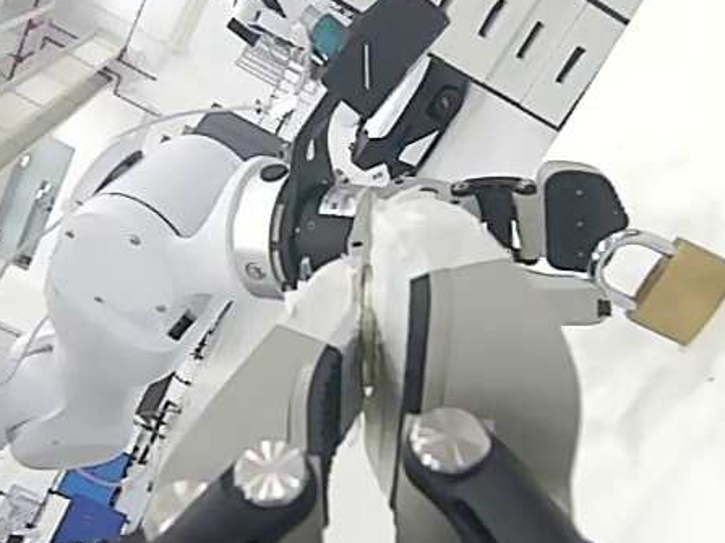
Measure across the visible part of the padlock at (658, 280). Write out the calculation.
True span: about 4.3 cm
Endpoints: (637, 323), (678, 241)
Apparent span = sqrt((678 - 637)^2 + (323 - 241)^2) = 92 px
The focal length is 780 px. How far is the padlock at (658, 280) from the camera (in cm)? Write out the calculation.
Depth = focal length * true span / apparent span = 780 * 4.3 / 92 = 36.5 cm
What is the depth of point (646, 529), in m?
0.337
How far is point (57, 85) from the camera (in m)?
6.204
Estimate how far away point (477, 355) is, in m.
0.102
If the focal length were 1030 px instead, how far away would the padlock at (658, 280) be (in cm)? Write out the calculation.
Depth = focal length * true span / apparent span = 1030 * 4.3 / 92 = 48.1 cm
